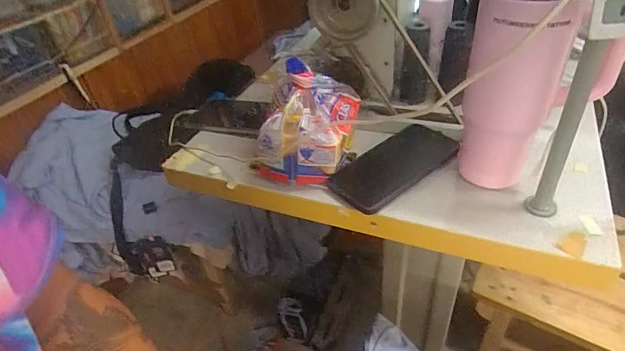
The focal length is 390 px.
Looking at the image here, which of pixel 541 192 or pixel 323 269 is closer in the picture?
pixel 541 192

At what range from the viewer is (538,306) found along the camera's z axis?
63.0 cm

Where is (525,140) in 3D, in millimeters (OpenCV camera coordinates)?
(218, -35, 400)

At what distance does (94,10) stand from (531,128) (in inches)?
39.22

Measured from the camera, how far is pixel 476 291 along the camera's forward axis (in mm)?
660

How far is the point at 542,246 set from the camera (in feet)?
1.247

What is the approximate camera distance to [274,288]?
1.209m

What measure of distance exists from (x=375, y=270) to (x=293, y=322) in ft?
1.105

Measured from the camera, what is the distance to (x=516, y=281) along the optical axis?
66.5 cm

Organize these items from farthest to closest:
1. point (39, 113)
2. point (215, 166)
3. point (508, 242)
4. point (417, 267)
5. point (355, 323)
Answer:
point (355, 323) → point (39, 113) → point (417, 267) → point (215, 166) → point (508, 242)

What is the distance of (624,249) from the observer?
0.719 metres

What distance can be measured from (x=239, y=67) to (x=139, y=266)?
0.570m

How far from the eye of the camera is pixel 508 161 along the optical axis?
0.420 meters

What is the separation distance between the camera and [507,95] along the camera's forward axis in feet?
1.234

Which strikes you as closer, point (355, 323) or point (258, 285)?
point (355, 323)

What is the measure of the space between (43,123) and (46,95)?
0.070 meters

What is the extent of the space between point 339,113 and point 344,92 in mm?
47

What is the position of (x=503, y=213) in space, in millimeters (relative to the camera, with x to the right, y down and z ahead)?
(206, 41, 423)

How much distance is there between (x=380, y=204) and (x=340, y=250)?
2.776 ft

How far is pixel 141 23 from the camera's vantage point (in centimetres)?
110.8

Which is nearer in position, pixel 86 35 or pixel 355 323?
pixel 86 35

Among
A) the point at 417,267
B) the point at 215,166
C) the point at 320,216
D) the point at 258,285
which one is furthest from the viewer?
the point at 258,285

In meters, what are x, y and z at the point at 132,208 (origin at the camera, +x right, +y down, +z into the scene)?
(-0.377, 0.069, 0.820)
